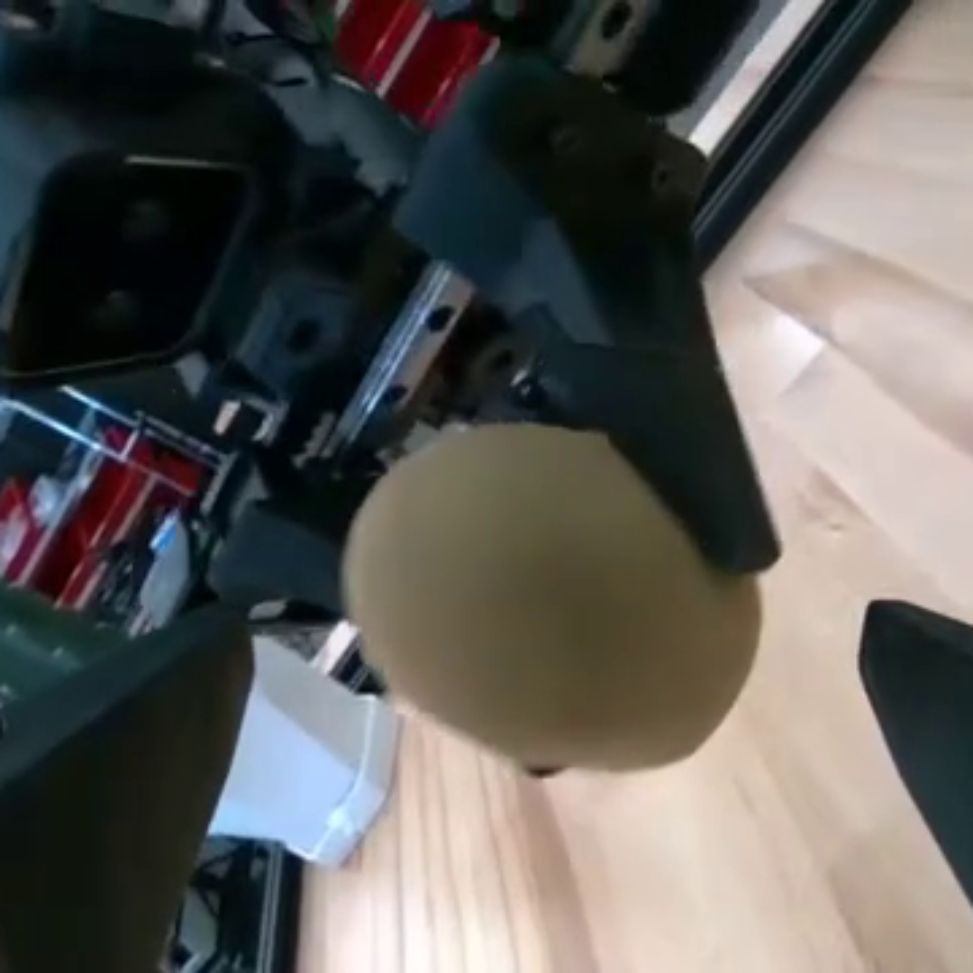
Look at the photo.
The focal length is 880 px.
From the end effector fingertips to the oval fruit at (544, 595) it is 1.0cm.
